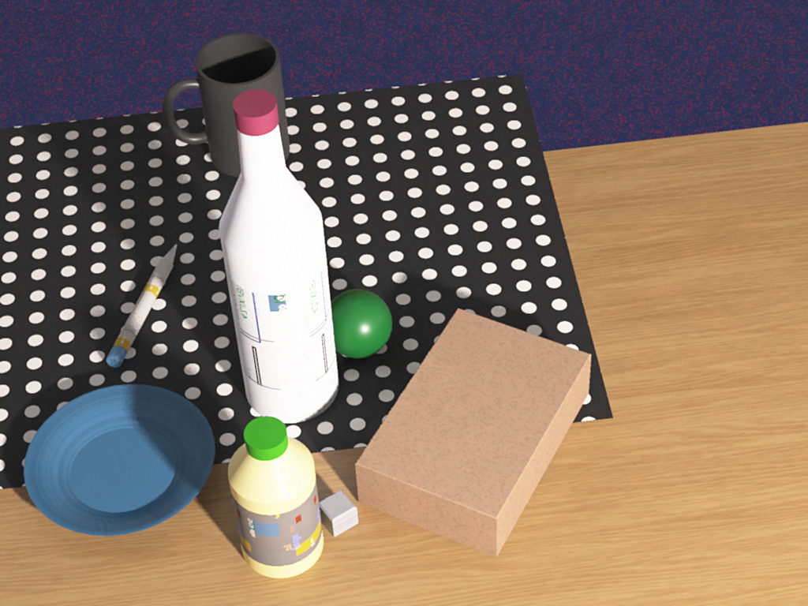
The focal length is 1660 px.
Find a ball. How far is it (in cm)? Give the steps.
Pixel: (360, 323)
Opposite edges: (359, 289), (365, 356)
Apparent span = √((365 - 359)² + (356 - 289)²) = 67 px
Physical span ≈ 5.4 cm
Depth = focal length × physical span / apparent span = 1660 × 5.4 / 67 = 133.8 cm
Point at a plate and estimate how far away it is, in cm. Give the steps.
Pixel: (119, 460)
Opposite edges: (25, 483), (213, 436)
Apparent span = √((213 - 25)² + (483 - 436)²) = 194 px
Physical span ≈ 14.8 cm
Depth = focal length × physical span / apparent span = 1660 × 14.8 / 194 = 126.6 cm
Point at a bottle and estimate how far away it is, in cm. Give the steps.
Pixel: (277, 274)
Opposite edges: (225, 263), (324, 248)
Apparent span = √((324 - 225)² + (263 - 248)²) = 100 px
Physical span ≈ 7.4 cm
Depth = focal length × physical span / apparent span = 1660 × 7.4 / 100 = 122.8 cm
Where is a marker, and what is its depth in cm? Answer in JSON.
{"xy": [141, 309], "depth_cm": 140.5}
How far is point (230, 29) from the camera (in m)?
2.73
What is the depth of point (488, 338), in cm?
131.8
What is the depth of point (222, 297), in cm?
142.9
